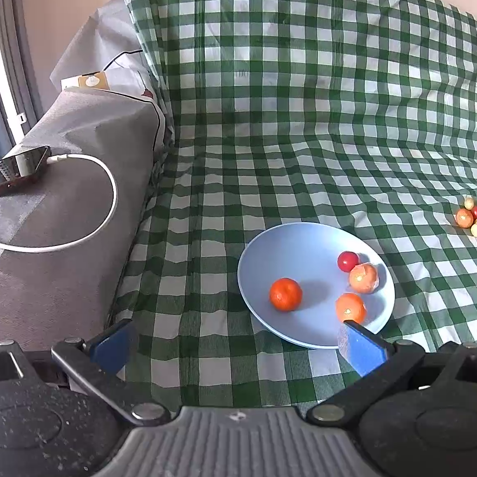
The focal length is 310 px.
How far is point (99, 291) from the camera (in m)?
0.266
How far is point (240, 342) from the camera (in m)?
0.308
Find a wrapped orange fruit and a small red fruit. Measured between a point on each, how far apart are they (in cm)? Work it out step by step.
Wrapped orange fruit: at (363, 277), depth ≈ 34.2 cm
Small red fruit: at (347, 260), depth ≈ 36.9 cm
Offset across the image ≈ 2.2 cm
Depth offset = 36.9 - 34.2 = 2.7 cm
Total distance = sqrt(offset across the image^2 + depth offset^2) = sqrt(2.2^2 + 2.7^2) = 3.5 cm
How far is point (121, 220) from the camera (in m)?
0.343
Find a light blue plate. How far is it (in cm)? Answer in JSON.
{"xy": [290, 246], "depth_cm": 40.1}
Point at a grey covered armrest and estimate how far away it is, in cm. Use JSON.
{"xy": [42, 229], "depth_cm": 22.5}
